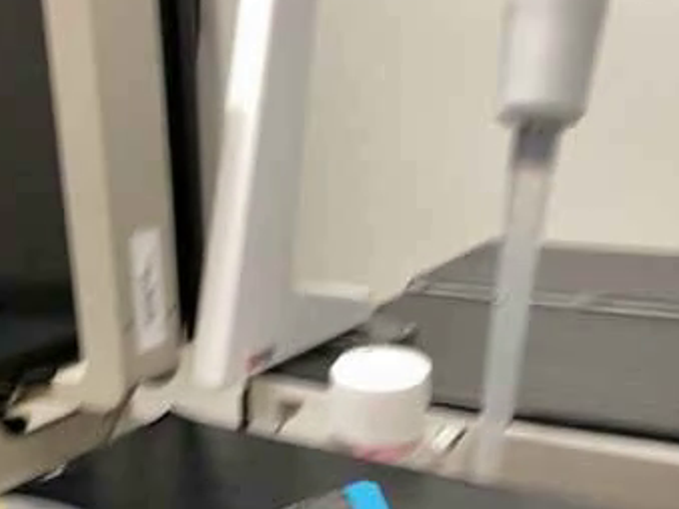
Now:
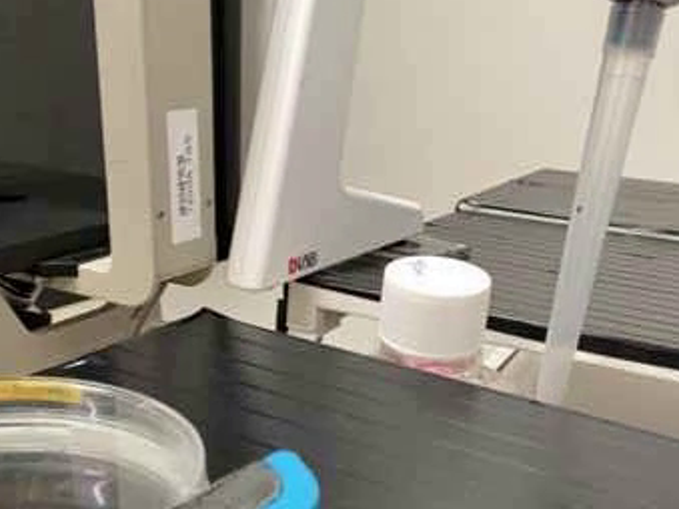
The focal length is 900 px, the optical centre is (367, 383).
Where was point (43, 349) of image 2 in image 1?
[23, 457]
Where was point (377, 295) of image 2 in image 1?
[328, 387]
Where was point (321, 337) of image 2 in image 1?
[281, 426]
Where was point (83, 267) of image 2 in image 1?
[57, 379]
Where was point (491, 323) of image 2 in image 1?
[435, 405]
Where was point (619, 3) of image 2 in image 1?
[522, 123]
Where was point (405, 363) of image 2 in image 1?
[355, 453]
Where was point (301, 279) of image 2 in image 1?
[261, 374]
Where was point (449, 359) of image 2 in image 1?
[397, 442]
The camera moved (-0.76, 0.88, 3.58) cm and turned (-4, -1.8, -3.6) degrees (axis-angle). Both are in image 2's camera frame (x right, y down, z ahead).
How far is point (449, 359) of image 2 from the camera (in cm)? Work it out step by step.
In image 1: (397, 442)
Lens distortion: small
Corrected for the turn = (397, 442) rotated by (4, 1.8, 3.6) degrees = (423, 382)
Parallax in x = 423 - 449 = -26 px
Pixels from centre = 423 - 367 = 56 px
Depth = (focal length * move right - pixels from centre * move ahead) / parallax = (900 * (-0.76) - 56 * 3.58) / (-26) = (-684 - 200.48) / (-26) = -884.48 / (-26) = 34.0 cm
